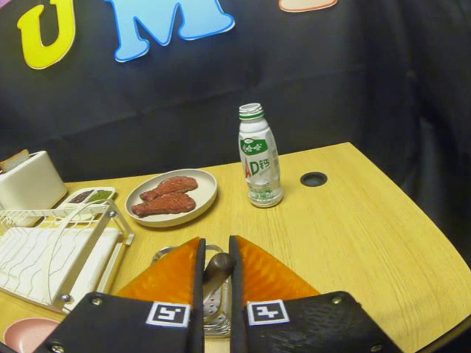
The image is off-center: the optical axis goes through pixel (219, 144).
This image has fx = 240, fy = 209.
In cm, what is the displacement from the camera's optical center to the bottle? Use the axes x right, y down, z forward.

(5.4, -0.6, 35.0)

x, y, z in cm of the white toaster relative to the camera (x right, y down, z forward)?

(-49.3, 12.6, 46.2)

